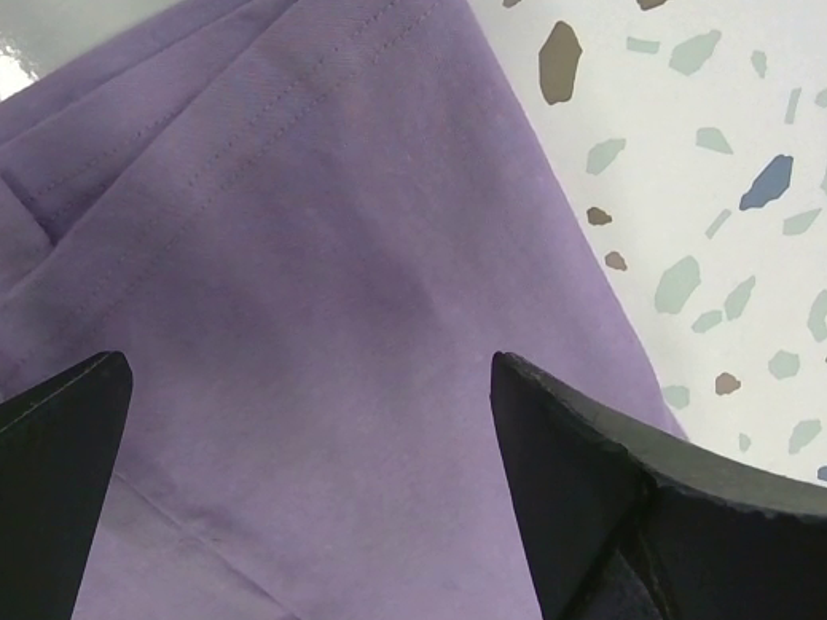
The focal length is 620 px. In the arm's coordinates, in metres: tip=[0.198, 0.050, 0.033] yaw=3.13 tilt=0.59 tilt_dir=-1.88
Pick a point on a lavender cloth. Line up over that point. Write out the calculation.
Lavender cloth: at (287, 195)
Spot straight below the gripper: (292, 326)
Offset right in the picture: about 0.000 m
Offset up in the picture: about 0.037 m
Picture right, in the arm's axes = (cos(yaw), sin(yaw)) = (cos(3.13), sin(3.13)) = (-1.000, 0.012)
Picture up, in the arm's axes = (-sin(yaw), cos(yaw)) = (-0.012, -1.000)
Move = offset right * picture right + offset up * picture up = 0.000 * (-1.000, 0.012) + 0.037 * (-0.012, -1.000) = (0.000, -0.037) m
Goal = tip + move = (0.198, 0.050) + (0.000, -0.037) = (0.198, 0.013) m
Distance to move = sqrt(0.000^2 + (-0.037)^2) = 0.037 m
Lined up to begin with (within 0.02 m)? 0.037 >= 0.02, so no
